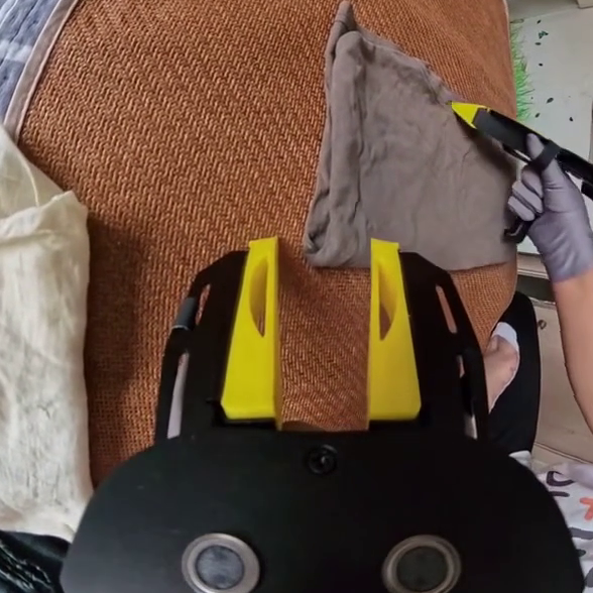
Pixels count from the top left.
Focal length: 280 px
- Could you estimate how far the spot at pixel (92,362) is from the camera in inches? Answer in a sentence.
- The camera is 10.7 inches from the spot at pixel (92,362).
- Roughly how far is the spot at pixel (92,362) from the spot at pixel (370,30) in the actual scene in inches? Tell me briefly.
- Just about 25.5 inches.
- Need depth of the spot at pixel (370,30) from the camera. Give it in inches. Tell me briefly.
- 13.3 inches or so.
- Can you tell me whether the spot at pixel (208,40) or the spot at pixel (357,128) is closer to the camera? Answer in a sentence.
- That would be the spot at pixel (208,40).
- How far does the camera sit from the spot at pixel (462,216) in inches? Tell me briefly.
- Looks like 21.1 inches.
- What is the depth value of the spot at pixel (288,313) in inches? Answer in a sentence.
- I'd estimate 15.5 inches.
